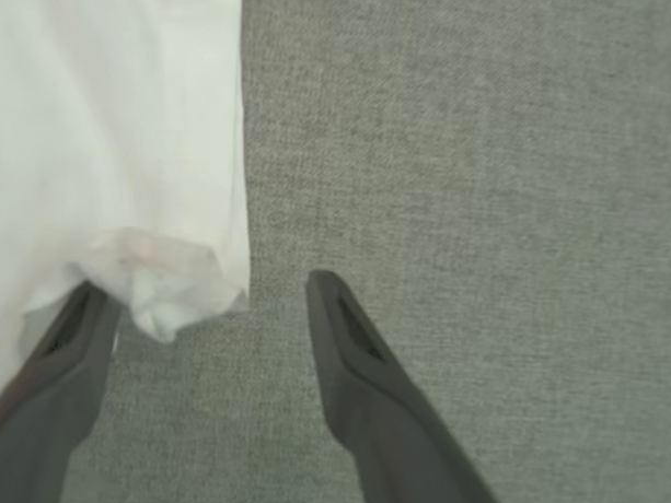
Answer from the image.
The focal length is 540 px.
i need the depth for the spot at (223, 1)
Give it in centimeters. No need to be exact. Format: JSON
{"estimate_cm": 12}

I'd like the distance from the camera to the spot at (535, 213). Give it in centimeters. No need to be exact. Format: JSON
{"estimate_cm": 17}

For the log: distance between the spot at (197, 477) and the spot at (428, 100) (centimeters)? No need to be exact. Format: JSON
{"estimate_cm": 11}

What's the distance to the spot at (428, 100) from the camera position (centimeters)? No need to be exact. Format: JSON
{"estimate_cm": 15}

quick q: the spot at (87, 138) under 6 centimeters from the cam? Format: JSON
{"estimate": false}

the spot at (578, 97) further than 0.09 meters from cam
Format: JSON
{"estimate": true}

